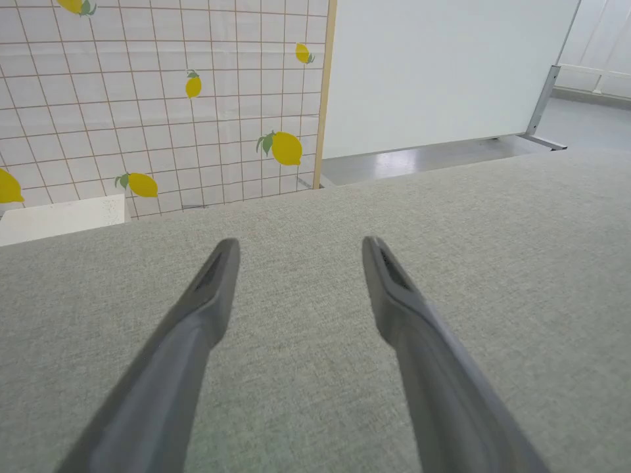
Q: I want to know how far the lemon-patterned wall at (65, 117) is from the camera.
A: about 52.6 cm
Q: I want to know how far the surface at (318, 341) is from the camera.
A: about 14.3 cm
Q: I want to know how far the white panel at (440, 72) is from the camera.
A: about 107.2 cm
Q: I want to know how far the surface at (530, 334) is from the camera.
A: about 15.6 cm
